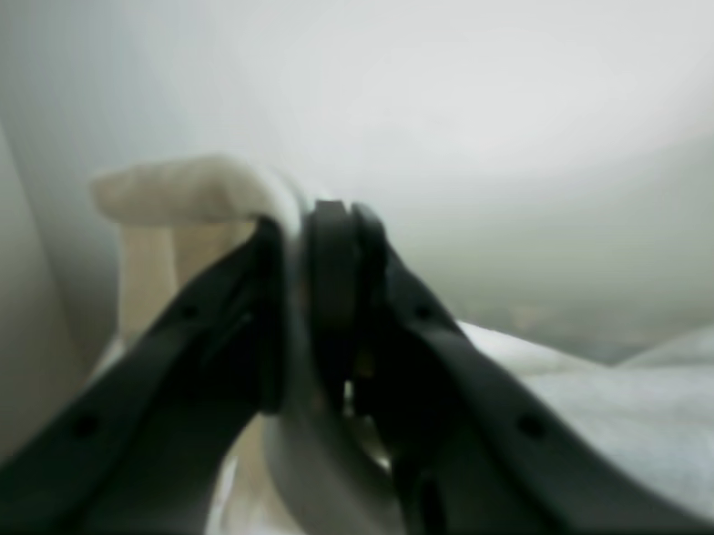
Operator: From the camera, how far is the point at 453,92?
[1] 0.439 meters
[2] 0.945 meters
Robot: 1
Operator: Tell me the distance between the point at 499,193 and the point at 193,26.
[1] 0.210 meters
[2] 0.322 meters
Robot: 2
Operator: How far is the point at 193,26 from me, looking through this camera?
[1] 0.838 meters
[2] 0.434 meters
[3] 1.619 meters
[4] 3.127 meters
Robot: 2
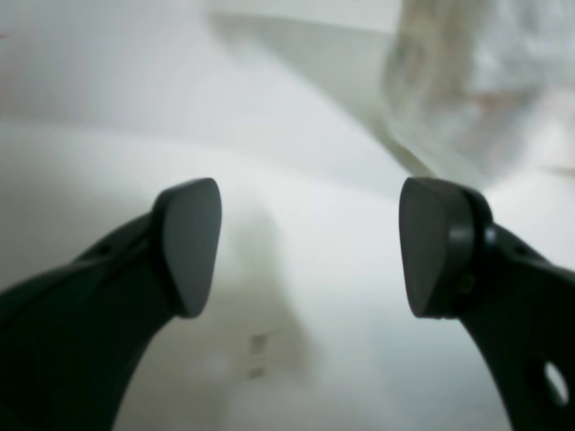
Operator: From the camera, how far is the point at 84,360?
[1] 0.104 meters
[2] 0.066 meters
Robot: 2
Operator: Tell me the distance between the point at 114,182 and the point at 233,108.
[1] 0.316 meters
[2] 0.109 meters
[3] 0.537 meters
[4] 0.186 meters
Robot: 2
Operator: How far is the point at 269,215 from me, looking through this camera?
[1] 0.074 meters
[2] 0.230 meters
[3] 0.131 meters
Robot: 2
